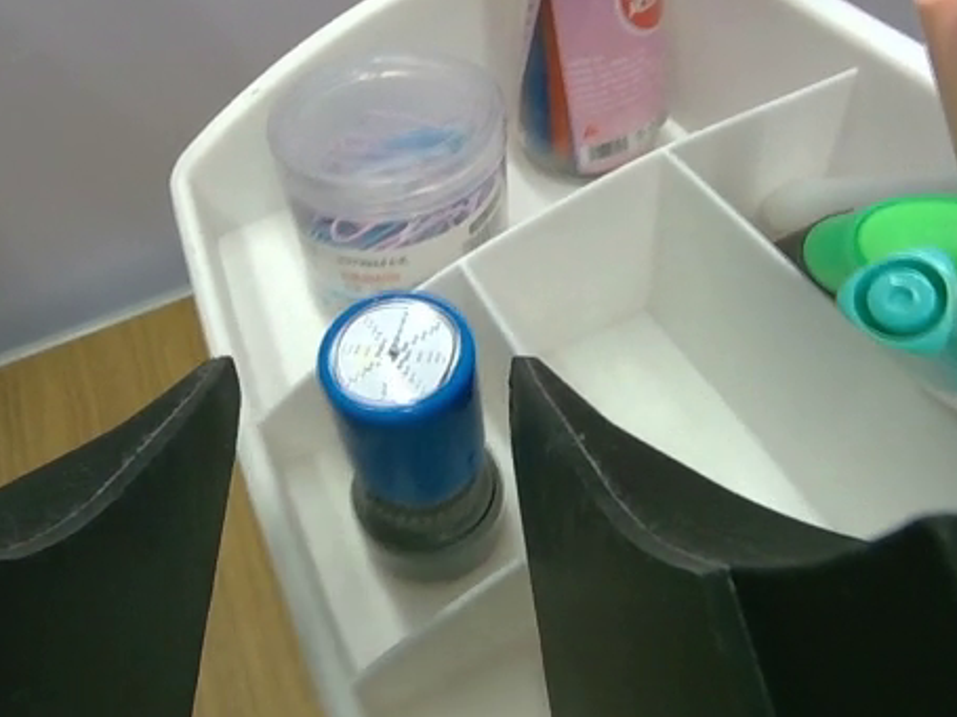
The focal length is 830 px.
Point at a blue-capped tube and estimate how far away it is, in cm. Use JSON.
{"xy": [402, 427], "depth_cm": 13.4}
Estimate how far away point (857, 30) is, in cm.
18.9
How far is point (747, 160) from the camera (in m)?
0.196
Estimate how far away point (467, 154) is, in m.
0.194
